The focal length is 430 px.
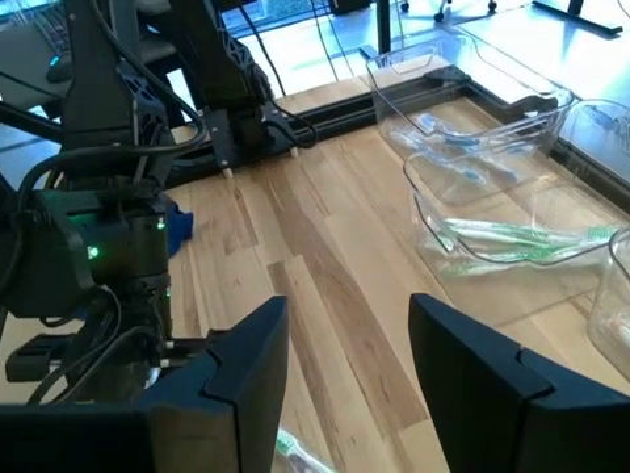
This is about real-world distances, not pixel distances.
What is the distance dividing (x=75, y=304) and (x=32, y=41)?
42.41 inches

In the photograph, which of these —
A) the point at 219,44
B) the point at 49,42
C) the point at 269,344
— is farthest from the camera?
the point at 49,42

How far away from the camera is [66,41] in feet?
3.228

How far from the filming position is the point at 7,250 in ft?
0.841

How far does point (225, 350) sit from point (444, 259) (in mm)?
425

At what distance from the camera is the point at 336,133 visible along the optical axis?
2.254 feet

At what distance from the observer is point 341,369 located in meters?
0.396

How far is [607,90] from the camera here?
7.262 feet

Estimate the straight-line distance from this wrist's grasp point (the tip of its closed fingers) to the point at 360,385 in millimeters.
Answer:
299

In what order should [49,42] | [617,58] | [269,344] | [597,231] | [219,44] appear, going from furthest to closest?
[617,58], [49,42], [219,44], [597,231], [269,344]

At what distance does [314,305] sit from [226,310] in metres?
0.097

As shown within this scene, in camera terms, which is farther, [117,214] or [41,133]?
[41,133]

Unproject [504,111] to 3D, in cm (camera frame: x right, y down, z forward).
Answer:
(28.5, -18.8, 63.6)

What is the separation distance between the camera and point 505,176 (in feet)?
1.805

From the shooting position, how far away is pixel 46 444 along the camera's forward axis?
0.035 metres

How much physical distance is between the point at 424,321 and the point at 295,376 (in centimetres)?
32.9

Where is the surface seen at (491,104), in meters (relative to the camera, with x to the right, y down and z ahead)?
(0.275, -0.205, 0.659)

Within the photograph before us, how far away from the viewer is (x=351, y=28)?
3.253 metres

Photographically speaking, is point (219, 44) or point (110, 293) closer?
point (110, 293)

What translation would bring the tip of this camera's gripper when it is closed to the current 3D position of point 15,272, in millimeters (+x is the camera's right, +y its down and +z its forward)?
(-191, 3, 145)

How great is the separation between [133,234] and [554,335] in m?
0.372

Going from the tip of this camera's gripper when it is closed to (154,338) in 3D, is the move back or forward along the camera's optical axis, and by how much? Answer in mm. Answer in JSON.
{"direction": "forward", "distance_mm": 194}

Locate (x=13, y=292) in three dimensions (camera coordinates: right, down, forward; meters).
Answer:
(-0.185, 0.034, 0.258)

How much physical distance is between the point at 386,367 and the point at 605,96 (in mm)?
2430

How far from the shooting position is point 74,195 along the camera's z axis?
0.278 metres

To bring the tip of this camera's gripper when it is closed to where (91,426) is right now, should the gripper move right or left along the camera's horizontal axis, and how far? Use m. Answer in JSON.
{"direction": "left", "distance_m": 0.029}

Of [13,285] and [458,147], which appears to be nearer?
[13,285]
